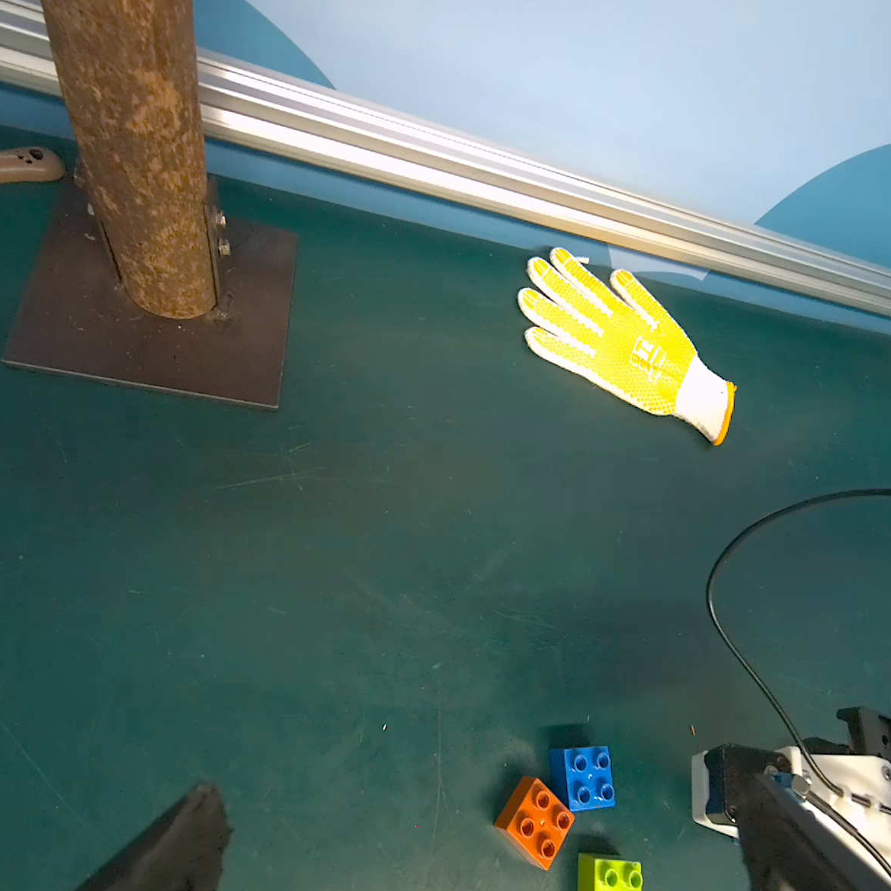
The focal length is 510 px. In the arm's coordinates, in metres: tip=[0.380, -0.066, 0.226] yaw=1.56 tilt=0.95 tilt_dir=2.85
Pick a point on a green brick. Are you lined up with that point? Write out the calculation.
Green brick: pixel (610, 881)
Spot straight below the gripper: (340, 746)
Gap right in the picture ≈ 0.154 m
Gap up in the picture ≈ -0.065 m
Picture right, in the arm's axes = (cos(yaw), sin(yaw)) = (cos(1.56), sin(1.56)) = (0.011, 1.000)
Picture up, in the arm's axes = (-sin(yaw), cos(yaw)) = (-1.000, 0.011)
Move = gap right × picture right + gap up × picture up = 0.154 × (0.011, 1.000) + (-0.065) × (-1.000, 0.011) = (0.067, 0.153) m
New position = tip + move = (0.380, -0.066) + (0.067, 0.153) = (0.447, 0.087) m
Length of the move = √(0.067² + 0.153²) = 0.167 m
Lined up (within 0.02 m)? 0.167 ≥ 0.02, so no
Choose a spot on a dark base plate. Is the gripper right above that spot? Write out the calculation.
Dark base plate: pixel (82, 331)
Spot straight below the gripper: (340, 746)
Gap right in the picture ≈ -0.173 m
Gap up in the picture ≈ 0.208 m
Picture right, in the arm's axes = (cos(yaw), sin(yaw)) = (cos(1.56), sin(1.56)) = (0.011, 1.000)
Picture up, in the arm's axes = (-sin(yaw), cos(yaw)) = (-1.000, 0.011)
Move = gap right × picture right + gap up × picture up = -0.173 × (0.011, 1.000) + 0.208 × (-1.000, 0.011) = (-0.210, -0.171) m
New position = tip + move = (0.380, -0.066) + (-0.210, -0.171) = (0.170, -0.237) m
Length of the move = √((-0.210)² + (-0.171)²) = 0.271 m
Lined up (within 0.02 m)? 0.271 ≥ 0.02, so no
